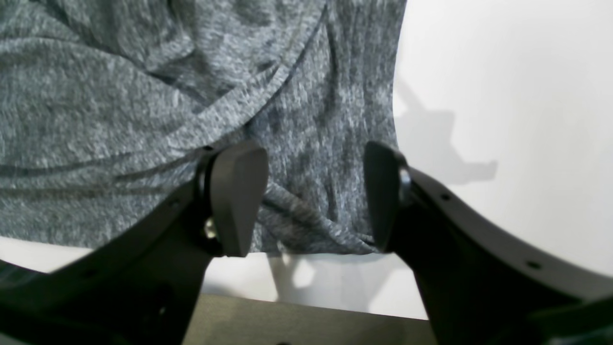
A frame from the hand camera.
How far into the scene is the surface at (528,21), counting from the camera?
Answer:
16.2 centimetres
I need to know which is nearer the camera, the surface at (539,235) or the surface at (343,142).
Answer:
The surface at (343,142)
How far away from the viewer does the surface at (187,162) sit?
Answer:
16.8 centimetres
